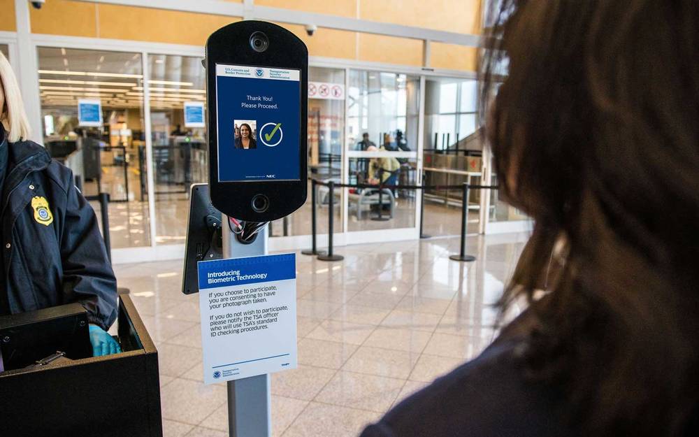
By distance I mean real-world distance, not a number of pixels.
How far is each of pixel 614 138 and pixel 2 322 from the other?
143 centimetres

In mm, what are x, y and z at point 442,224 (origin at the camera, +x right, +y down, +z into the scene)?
(1674, 113, 8992)

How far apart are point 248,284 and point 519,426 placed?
2.65ft

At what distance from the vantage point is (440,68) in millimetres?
7719

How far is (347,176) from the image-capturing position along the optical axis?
7.30 meters

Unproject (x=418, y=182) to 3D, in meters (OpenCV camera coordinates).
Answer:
(1.06, -0.56, 7.75)

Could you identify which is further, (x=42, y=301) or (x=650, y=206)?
(x=42, y=301)

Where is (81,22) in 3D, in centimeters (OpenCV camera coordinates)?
(-300, -219, 560)

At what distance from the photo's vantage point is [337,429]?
105 inches

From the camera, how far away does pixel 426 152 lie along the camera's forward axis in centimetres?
854

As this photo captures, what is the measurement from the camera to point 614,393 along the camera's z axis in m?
0.43

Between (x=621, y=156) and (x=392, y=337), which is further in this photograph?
(x=392, y=337)

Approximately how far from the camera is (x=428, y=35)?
7.45m

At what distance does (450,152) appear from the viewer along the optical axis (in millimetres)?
9211

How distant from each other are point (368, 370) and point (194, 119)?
4416 mm

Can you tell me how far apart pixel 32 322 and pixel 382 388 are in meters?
2.22

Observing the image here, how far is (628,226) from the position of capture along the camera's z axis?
42cm

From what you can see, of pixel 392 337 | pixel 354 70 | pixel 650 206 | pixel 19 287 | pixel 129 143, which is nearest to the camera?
pixel 650 206

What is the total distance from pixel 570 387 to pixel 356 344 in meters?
3.40

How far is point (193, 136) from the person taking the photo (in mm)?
7090

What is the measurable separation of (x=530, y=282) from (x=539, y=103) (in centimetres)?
21

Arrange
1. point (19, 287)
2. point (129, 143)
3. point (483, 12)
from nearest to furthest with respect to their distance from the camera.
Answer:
point (483, 12) → point (19, 287) → point (129, 143)

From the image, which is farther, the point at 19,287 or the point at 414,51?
the point at 414,51
